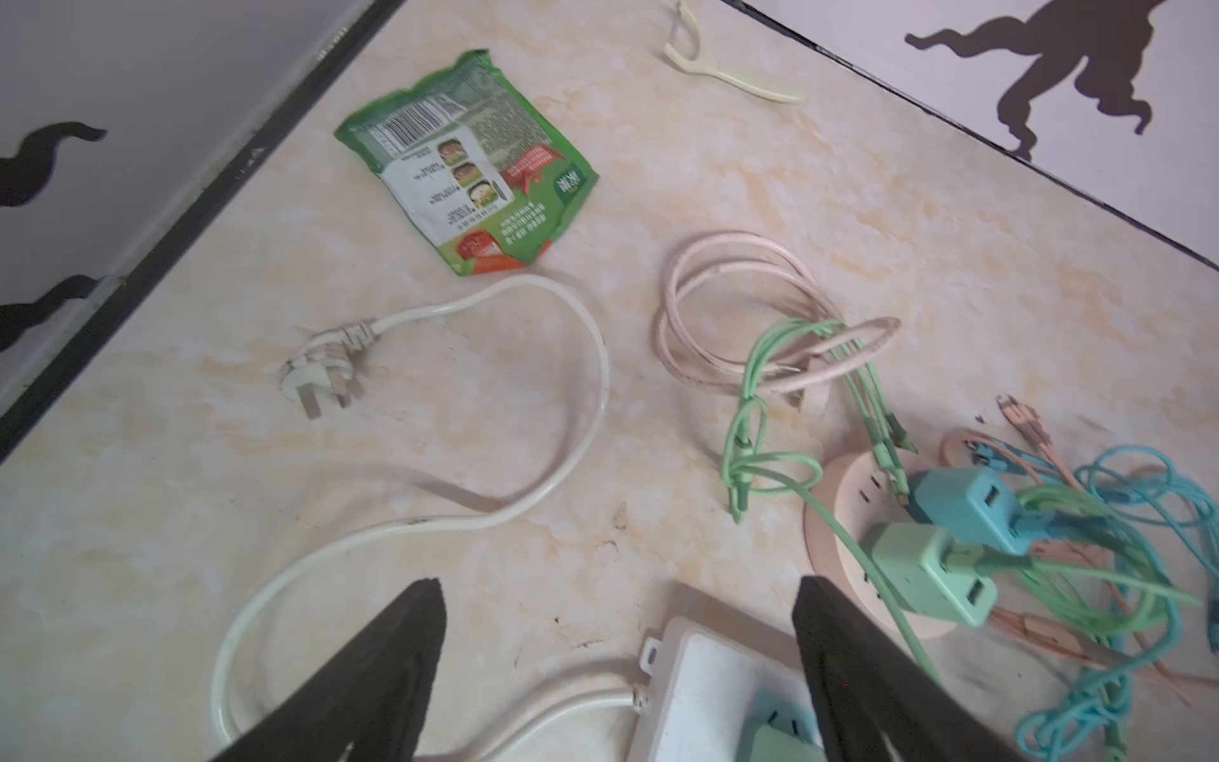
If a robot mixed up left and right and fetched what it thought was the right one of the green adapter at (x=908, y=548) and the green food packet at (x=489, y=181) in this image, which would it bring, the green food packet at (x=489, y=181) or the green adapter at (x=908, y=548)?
the green food packet
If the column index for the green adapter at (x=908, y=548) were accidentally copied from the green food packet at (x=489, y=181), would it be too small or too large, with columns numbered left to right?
too small
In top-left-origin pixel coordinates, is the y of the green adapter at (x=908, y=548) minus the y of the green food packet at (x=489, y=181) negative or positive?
positive
